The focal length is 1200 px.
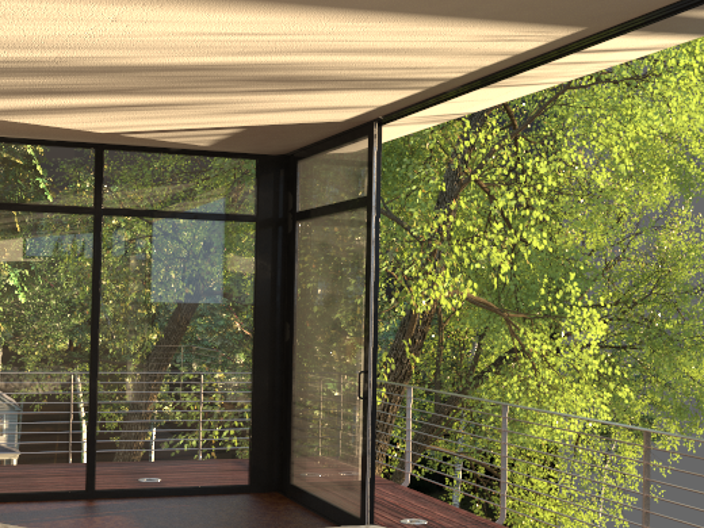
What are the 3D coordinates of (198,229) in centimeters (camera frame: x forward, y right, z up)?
(869, -111, 25)

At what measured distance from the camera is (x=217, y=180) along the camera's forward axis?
8.74 meters

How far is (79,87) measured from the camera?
14.9ft

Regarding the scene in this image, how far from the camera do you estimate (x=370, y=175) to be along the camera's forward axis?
23.5ft

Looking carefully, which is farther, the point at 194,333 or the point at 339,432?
the point at 194,333

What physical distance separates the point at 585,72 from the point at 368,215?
1641 mm

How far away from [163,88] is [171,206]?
3.84 metres

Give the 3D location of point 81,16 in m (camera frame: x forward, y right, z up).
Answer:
(3.30, -0.74, 0.68)

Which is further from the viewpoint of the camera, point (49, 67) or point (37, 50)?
point (49, 67)

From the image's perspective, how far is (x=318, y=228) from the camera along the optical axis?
810cm

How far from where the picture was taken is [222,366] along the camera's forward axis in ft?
28.6

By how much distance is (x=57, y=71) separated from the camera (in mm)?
4126

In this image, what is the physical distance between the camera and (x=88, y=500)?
834cm

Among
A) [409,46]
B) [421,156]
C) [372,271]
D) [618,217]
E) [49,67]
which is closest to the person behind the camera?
[49,67]

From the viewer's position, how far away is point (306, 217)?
8355mm

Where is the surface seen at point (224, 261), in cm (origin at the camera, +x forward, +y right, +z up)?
(875, -93, 1)

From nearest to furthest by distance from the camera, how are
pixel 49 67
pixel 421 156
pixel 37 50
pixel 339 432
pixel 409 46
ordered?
1. pixel 37 50
2. pixel 49 67
3. pixel 409 46
4. pixel 339 432
5. pixel 421 156

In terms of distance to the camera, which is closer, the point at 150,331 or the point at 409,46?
the point at 409,46

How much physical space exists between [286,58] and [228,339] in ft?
14.9

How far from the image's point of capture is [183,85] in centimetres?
483

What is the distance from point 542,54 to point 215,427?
450 cm

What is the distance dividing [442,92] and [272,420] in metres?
3.52

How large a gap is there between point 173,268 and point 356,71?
13.0 ft
